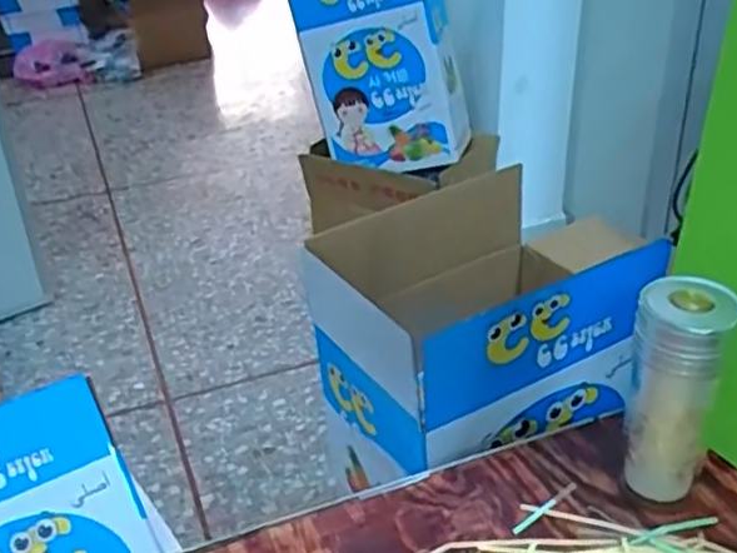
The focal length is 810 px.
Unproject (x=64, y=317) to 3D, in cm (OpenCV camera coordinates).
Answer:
(-80.7, 10.8, 211.7)

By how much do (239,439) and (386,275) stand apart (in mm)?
861

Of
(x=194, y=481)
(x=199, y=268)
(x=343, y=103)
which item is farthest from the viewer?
(x=199, y=268)

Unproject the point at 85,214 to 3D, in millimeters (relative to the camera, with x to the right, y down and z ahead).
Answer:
(-913, -200, 2575)

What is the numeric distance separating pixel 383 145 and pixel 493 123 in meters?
0.323

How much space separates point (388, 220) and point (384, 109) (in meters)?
0.859

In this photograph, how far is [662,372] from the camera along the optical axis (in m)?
0.599

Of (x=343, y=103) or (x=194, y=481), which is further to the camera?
(x=343, y=103)

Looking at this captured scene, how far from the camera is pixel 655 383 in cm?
60.9

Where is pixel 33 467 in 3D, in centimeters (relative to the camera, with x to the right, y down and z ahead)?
(-42.0, 23.9, 99.8)

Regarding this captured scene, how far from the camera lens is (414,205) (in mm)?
921

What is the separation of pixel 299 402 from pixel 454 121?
0.694 meters

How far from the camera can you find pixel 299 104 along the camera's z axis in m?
2.901

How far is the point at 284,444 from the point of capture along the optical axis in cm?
164.7

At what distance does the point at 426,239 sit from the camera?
0.932 m

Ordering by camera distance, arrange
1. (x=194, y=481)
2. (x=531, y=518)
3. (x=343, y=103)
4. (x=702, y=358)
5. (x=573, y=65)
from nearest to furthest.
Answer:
1. (x=702, y=358)
2. (x=531, y=518)
3. (x=194, y=481)
4. (x=343, y=103)
5. (x=573, y=65)

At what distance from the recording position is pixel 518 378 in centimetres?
77.9

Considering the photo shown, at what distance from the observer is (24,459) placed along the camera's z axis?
0.994m

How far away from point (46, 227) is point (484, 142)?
148.9cm

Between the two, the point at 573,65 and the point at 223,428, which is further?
the point at 573,65

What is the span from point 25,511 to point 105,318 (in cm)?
112.2

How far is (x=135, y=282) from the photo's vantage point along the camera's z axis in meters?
2.196
